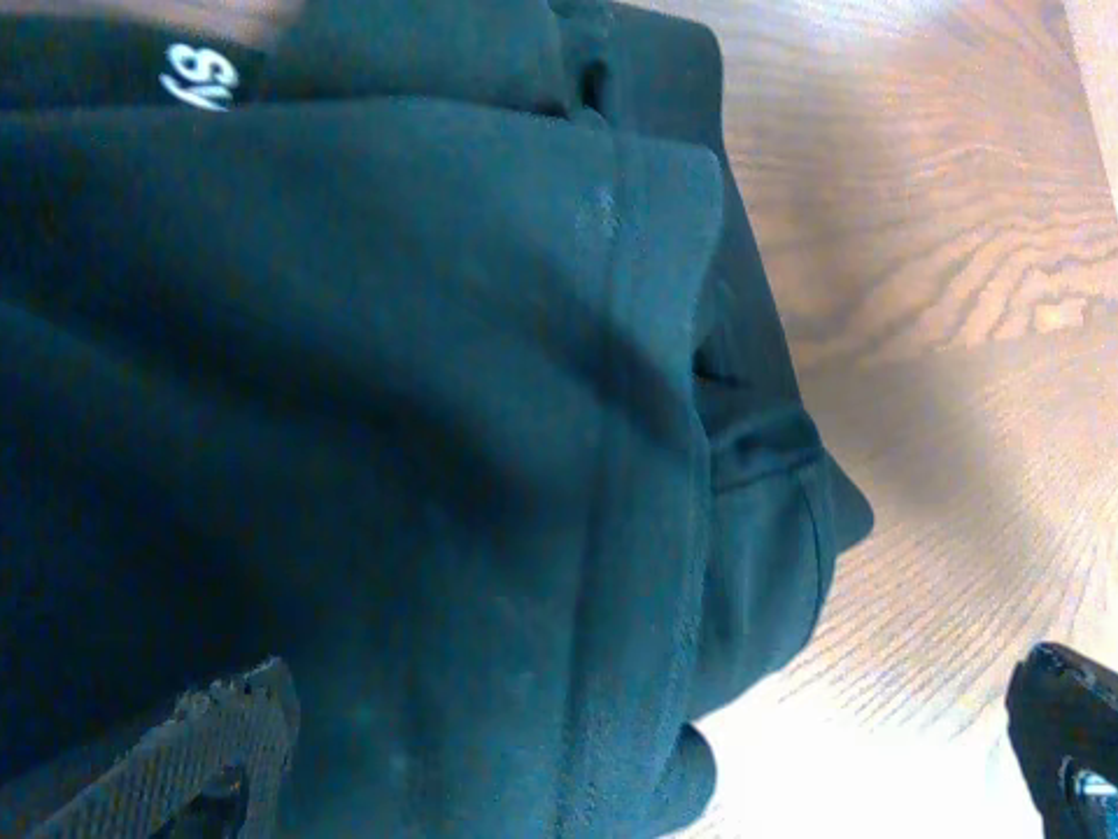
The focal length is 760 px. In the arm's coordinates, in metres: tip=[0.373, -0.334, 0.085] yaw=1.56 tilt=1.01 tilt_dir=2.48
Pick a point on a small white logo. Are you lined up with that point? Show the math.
Small white logo: at (201, 89)
Spot straight below the gripper: (467, 674)
Offset right in the picture ≈ -0.050 m
Offset up in the picture ≈ 0.101 m
Picture right, in the arm's axes = (cos(yaw), sin(yaw)) = (cos(1.56), sin(1.56)) = (0.011, 1.000)
Picture up, in the arm's axes = (-sin(yaw), cos(yaw)) = (-1.000, 0.011)
Move = offset right × picture right + offset up × picture up = -0.050 × (0.011, 1.000) + 0.101 × (-1.000, 0.011) = (-0.102, -0.049) m
New position = tip + move = (0.373, -0.334) + (-0.102, -0.049) = (0.271, -0.383) m
Distance to move = √((-0.102)² + (-0.049)²) = 0.113 m
Lined up (within 0.02 m)? 0.113 ≥ 0.02, so no
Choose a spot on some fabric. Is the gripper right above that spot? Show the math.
Fabric: at (357, 418)
Spot straight below the gripper: (467, 674)
Offset right in the picture ≈ -0.023 m
Offset up in the picture ≈ 0.040 m
Picture right, in the arm's axes = (cos(yaw), sin(yaw)) = (cos(1.56), sin(1.56)) = (0.011, 1.000)
Picture up, in the arm's axes = (-sin(yaw), cos(yaw)) = (-1.000, 0.011)
Move = offset right × picture right + offset up × picture up = -0.023 × (0.011, 1.000) + 0.040 × (-1.000, 0.011) = (-0.040, -0.023) m
New position = tip + move = (0.373, -0.334) + (-0.040, -0.023) = (0.333, -0.357) m
Distance to move = √((-0.040)² + (-0.023)²) = 0.046 m
Lined up (within 0.02 m)? 0.046 ≥ 0.02, so no
